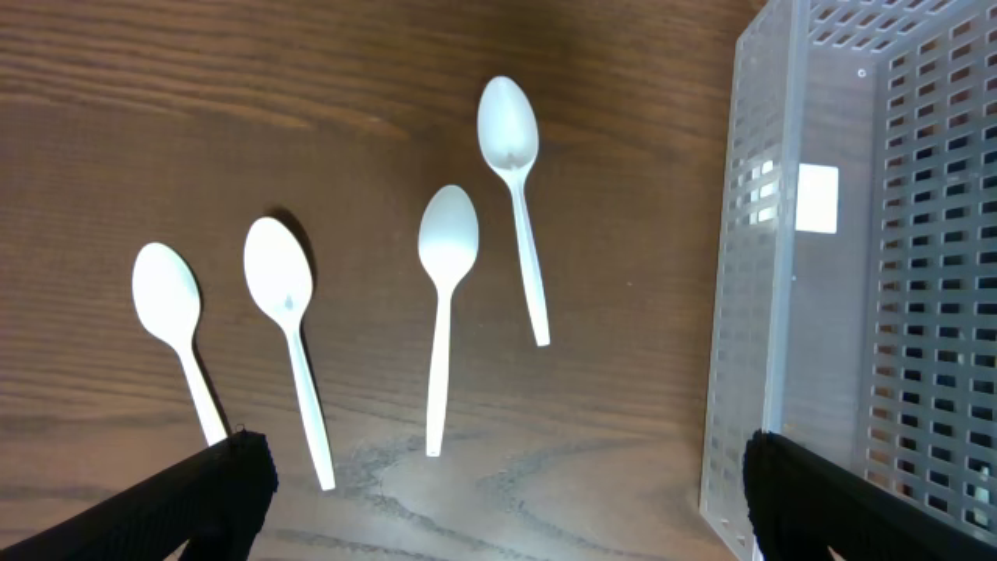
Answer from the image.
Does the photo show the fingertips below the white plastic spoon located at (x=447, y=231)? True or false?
True.
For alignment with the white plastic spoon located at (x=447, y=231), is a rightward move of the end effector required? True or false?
false
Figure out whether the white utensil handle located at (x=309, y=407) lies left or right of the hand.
Left, I think.
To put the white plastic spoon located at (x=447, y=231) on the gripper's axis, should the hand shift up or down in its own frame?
In gripper coordinates, pointing straight at the white plastic spoon located at (x=447, y=231) requires the gripper to move down.
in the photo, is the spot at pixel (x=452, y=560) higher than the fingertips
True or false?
False.
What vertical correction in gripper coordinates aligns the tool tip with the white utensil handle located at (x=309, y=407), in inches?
The TCP, moving up or down in the gripper's own frame to center on the white utensil handle located at (x=309, y=407), needs to go 5.2 in down.
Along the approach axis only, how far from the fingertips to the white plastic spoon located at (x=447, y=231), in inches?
The white plastic spoon located at (x=447, y=231) is 8.9 in ahead.
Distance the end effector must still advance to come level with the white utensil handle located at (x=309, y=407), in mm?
Looks like 173 mm.
